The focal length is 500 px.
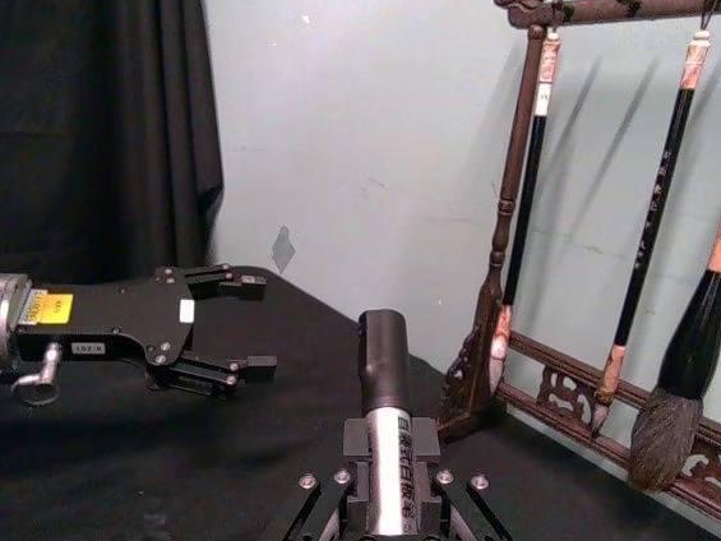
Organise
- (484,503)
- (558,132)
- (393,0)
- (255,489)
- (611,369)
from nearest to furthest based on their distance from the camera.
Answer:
(484,503) < (611,369) < (255,489) < (558,132) < (393,0)

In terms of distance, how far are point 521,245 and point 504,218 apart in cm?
2.9

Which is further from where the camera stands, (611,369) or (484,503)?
(611,369)

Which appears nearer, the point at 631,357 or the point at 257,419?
the point at 631,357

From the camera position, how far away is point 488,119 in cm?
46.1

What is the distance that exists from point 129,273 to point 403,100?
2.261 feet

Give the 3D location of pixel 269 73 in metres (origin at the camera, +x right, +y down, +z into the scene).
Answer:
(-0.136, -0.296, 0.755)

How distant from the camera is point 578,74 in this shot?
1.256ft

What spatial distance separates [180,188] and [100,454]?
0.634 metres

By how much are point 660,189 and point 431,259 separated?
278 millimetres

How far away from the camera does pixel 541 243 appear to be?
0.427 meters

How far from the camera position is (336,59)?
0.624 m

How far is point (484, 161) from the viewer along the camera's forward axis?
47.0 cm

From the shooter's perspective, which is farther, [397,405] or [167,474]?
[167,474]

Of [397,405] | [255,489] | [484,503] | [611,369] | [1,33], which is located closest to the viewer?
[484,503]

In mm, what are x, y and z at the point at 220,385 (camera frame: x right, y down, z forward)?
(-84, 69, 300)

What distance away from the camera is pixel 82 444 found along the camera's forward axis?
39.0 cm

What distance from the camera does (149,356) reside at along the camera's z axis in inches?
11.47

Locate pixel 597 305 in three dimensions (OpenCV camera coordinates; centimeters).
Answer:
(18.9, 2.8, 39.6)

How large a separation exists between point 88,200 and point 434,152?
0.706 m

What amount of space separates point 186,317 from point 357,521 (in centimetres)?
22.0

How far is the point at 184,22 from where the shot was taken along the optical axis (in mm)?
880

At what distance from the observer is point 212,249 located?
1025mm
